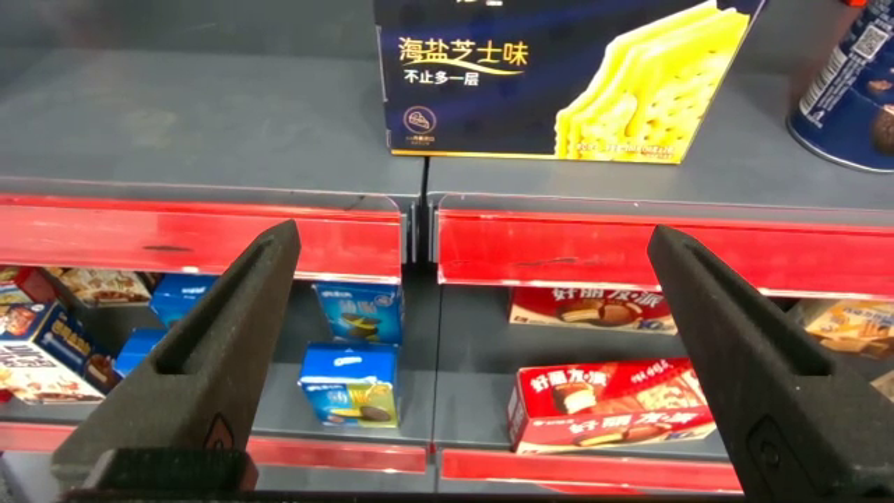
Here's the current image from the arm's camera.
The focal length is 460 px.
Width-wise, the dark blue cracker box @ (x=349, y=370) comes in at 4 in.
